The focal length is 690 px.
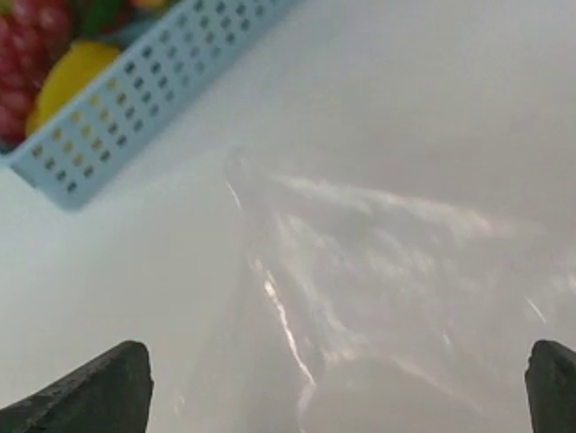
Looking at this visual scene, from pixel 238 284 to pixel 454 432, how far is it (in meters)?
0.16

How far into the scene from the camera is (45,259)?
18.57 inches

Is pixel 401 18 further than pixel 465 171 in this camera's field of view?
Yes

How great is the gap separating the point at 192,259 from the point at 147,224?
1.65 inches

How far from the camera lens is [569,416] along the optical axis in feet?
0.38

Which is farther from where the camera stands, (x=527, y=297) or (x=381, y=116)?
(x=381, y=116)

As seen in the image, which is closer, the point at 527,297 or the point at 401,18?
the point at 527,297

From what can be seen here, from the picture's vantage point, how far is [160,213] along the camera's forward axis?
0.47 meters

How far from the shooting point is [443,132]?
18.28 inches

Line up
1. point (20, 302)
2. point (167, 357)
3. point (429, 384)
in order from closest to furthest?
point (429, 384)
point (167, 357)
point (20, 302)

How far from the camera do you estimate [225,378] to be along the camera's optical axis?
41.4cm

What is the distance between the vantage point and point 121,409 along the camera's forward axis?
0.421 feet

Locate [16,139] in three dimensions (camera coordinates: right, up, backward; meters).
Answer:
(-0.172, 0.048, -0.462)

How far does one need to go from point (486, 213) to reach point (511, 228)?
0.059 feet

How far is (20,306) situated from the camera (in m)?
0.46

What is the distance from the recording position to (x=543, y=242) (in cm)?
41.8

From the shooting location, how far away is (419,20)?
51.0 cm

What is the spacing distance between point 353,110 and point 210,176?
0.355ft

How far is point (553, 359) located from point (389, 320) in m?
0.29

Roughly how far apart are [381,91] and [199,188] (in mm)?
143

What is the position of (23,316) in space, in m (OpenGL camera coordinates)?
(-0.169, -0.065, -0.455)

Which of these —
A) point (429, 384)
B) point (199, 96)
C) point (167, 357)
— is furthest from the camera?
point (199, 96)

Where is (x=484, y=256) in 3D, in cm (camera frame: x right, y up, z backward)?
(12.2, -2.5, -42.0)
